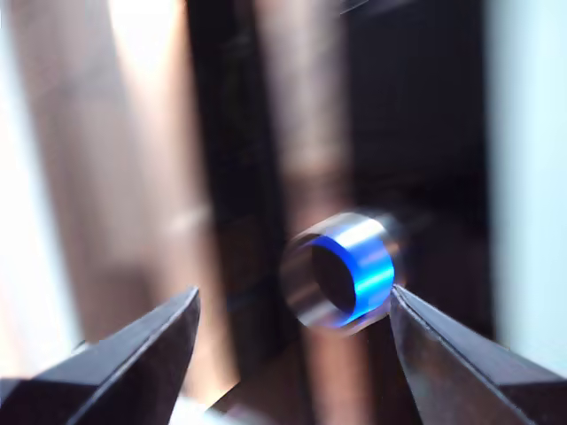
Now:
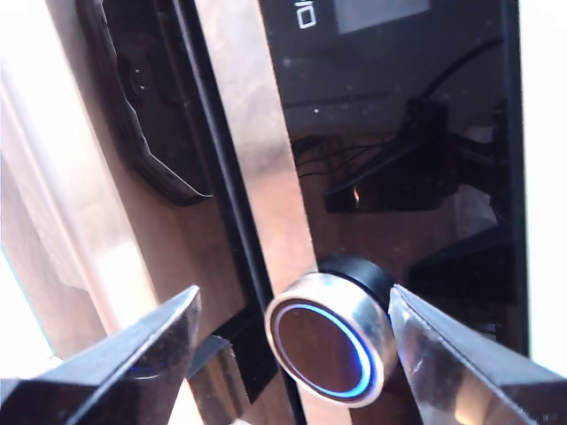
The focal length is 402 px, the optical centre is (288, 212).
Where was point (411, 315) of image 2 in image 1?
on the gripper
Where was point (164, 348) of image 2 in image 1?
on the gripper
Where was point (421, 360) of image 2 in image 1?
on the gripper
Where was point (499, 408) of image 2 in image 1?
on the gripper
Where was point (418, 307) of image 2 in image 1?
on the gripper
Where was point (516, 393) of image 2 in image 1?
on the gripper
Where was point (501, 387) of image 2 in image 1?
on the gripper
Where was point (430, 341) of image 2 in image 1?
on the gripper
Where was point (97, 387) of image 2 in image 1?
on the gripper
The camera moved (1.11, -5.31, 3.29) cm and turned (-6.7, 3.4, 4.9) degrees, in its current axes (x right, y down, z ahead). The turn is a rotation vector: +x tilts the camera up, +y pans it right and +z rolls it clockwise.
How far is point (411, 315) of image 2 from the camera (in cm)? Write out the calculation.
Match in image 1: it moves with the camera, so can't triangulate
Depth by eye ≈ 11.1 cm
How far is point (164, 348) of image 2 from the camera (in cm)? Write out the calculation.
Match in image 1: it moves with the camera, so can't triangulate
Depth by eye ≈ 10.2 cm
